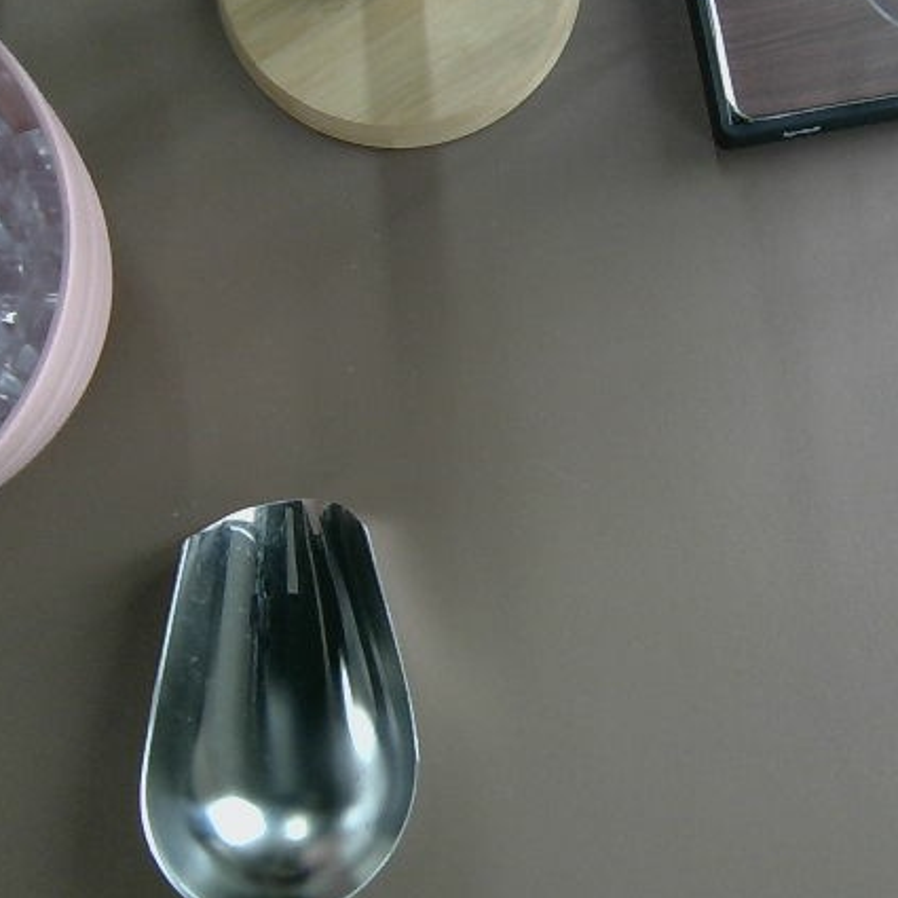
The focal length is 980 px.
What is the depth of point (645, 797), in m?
0.385
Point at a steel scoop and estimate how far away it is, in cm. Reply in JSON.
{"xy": [277, 791], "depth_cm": 35.5}
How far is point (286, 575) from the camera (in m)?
0.375
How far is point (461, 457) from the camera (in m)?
0.398
